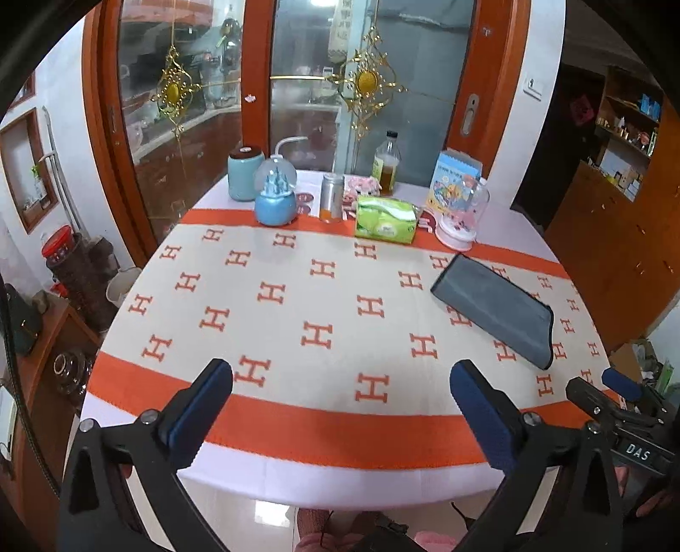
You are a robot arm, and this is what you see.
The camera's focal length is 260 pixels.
Which object lies further away from the lens, the spot at pixel (172, 223) or the spot at pixel (290, 147)? Return JSON.
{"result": "spot at pixel (172, 223)"}
Between the spot at pixel (306, 224) and the spot at pixel (139, 173), which is nearer the lens? Return JSON.
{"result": "spot at pixel (306, 224)"}
Depth of the spot at pixel (449, 142) from the viewer, in centimetres? No need to be exact. Return JSON.
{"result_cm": 73}
How do the spot at pixel (497, 217) and the spot at pixel (546, 405) compare, which is closer to the camera? Return JSON.
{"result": "spot at pixel (546, 405)"}
Give the 3D distance separating the spot at pixel (290, 147) and the spot at pixel (139, 173). Answer in centimetres. No need to be exact. Return JSON.
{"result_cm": 75}
